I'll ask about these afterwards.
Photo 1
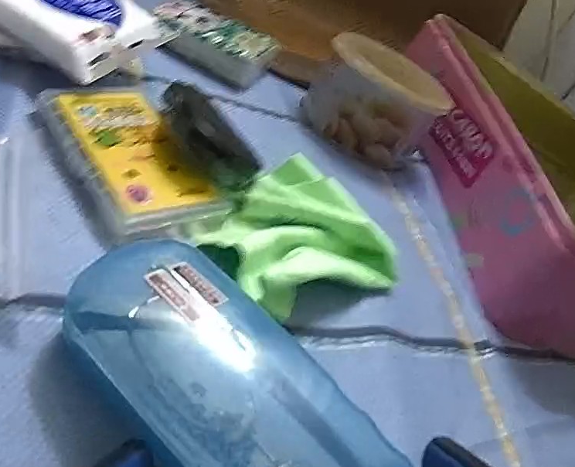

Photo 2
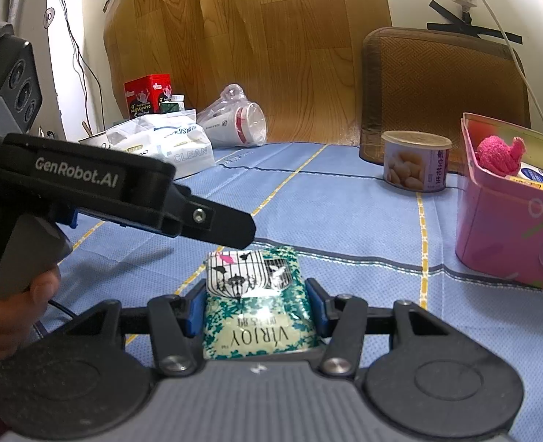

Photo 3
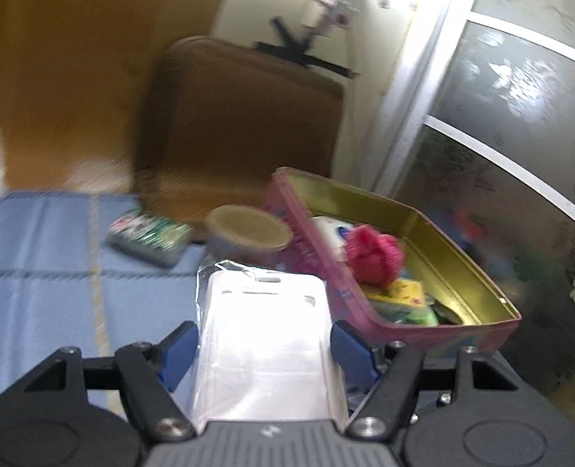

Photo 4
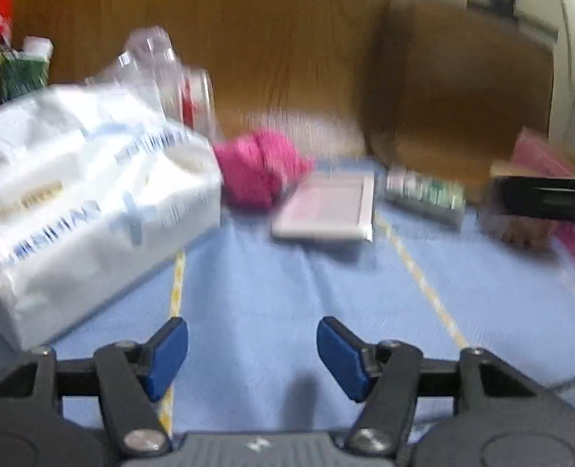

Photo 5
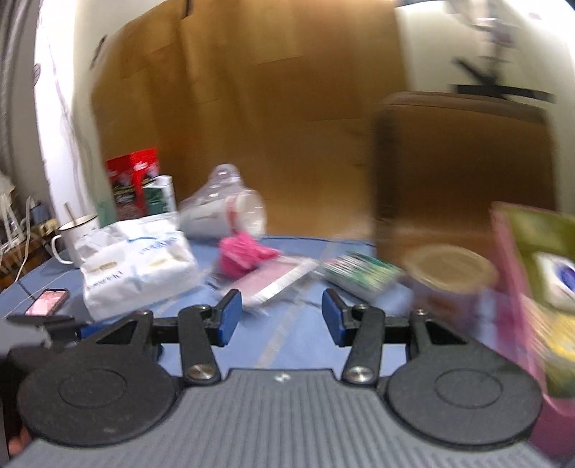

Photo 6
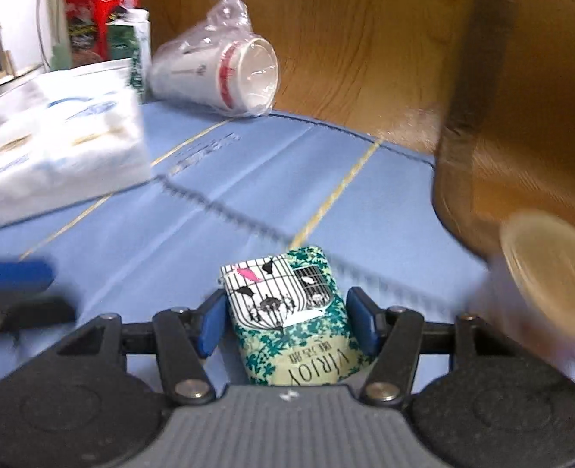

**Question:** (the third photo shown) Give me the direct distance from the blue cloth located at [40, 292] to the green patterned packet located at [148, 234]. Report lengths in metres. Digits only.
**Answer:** 0.131

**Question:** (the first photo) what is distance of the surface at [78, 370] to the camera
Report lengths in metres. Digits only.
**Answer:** 0.166

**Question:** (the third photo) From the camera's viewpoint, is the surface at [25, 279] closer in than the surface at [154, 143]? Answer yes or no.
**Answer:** yes

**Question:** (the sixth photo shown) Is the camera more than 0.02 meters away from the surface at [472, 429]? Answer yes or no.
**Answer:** yes

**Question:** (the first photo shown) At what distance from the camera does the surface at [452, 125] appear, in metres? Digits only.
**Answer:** 0.402

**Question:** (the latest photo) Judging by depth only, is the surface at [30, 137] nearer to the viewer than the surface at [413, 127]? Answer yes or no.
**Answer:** yes

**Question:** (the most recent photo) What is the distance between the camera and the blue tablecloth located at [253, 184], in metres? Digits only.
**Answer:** 0.249

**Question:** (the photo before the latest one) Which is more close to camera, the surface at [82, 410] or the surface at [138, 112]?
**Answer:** surface at [82, 410]

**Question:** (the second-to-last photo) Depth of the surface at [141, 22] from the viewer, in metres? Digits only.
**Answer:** 0.448

